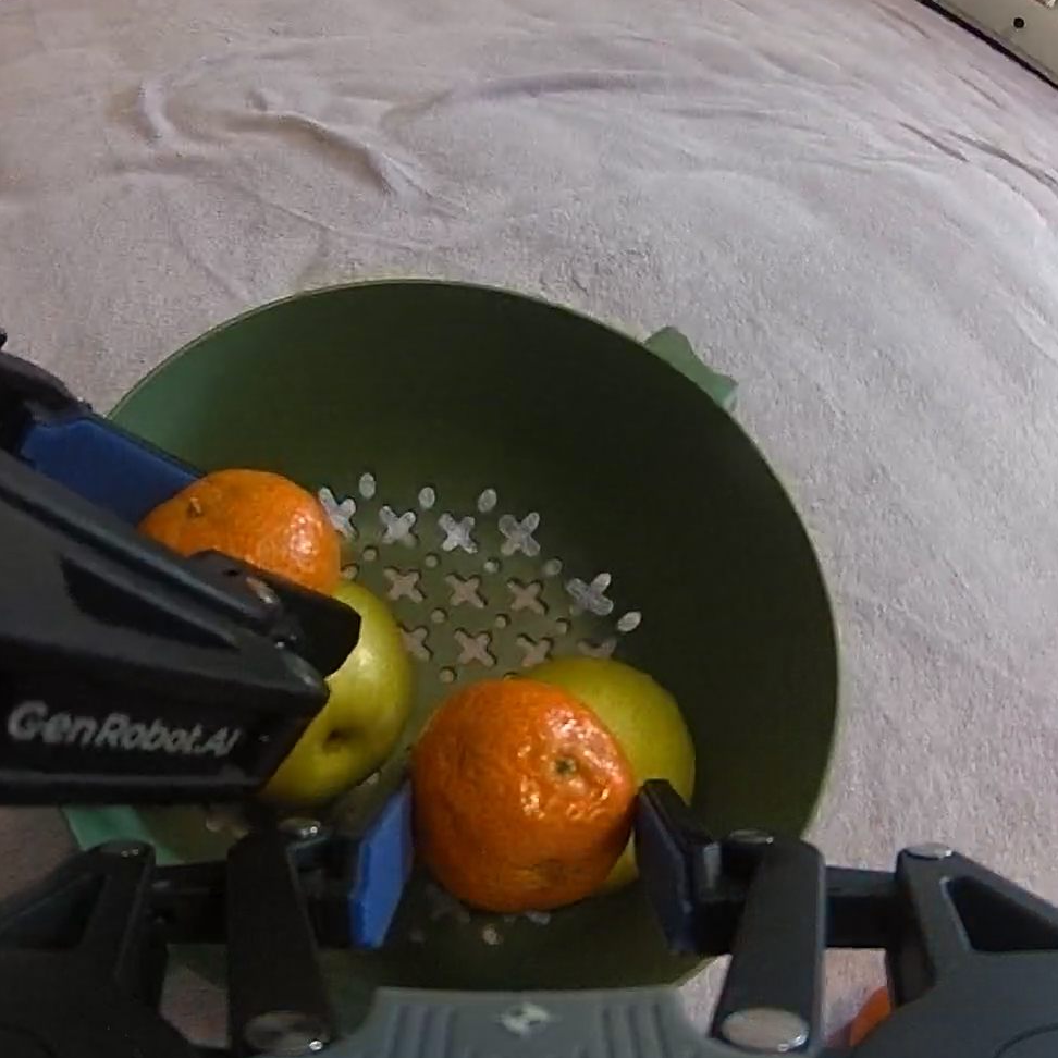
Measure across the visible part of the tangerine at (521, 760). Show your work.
True span ≈ 4.1 cm
Opposite edges: (516, 679), (531, 910)
Span in the image = √((531 − 516)² + (910 − 679)²) = 231 px
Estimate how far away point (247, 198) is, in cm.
35.9
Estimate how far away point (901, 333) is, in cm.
41.1
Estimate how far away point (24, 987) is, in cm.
5.4
